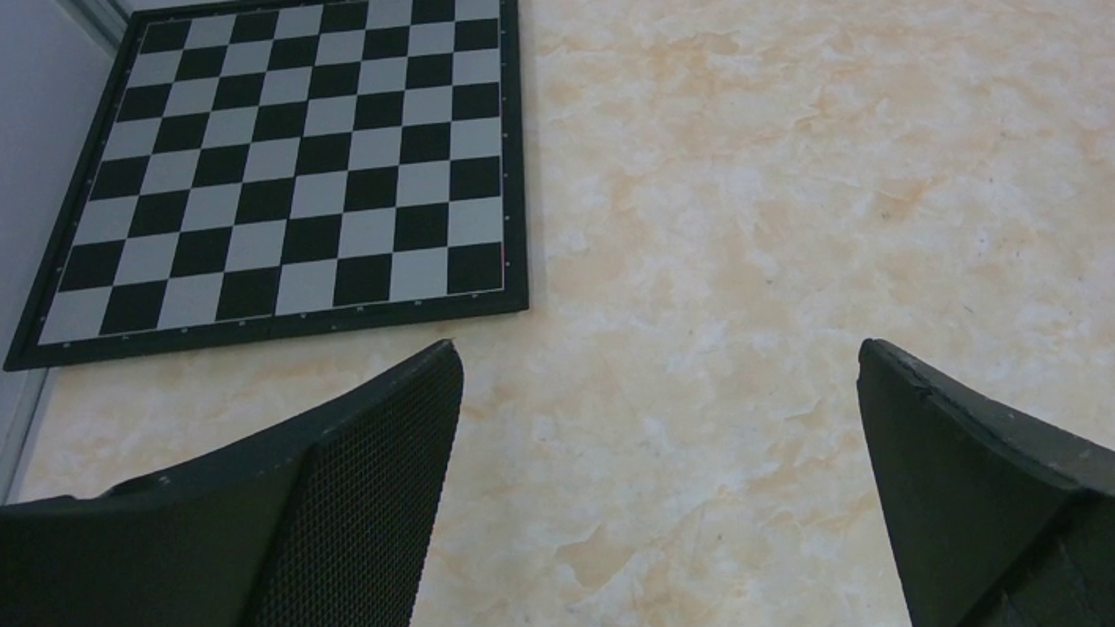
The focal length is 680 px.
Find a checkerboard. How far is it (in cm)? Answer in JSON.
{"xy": [293, 205], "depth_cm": 45.9}
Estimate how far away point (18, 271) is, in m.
0.449
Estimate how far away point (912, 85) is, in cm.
53.7
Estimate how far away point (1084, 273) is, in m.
0.453
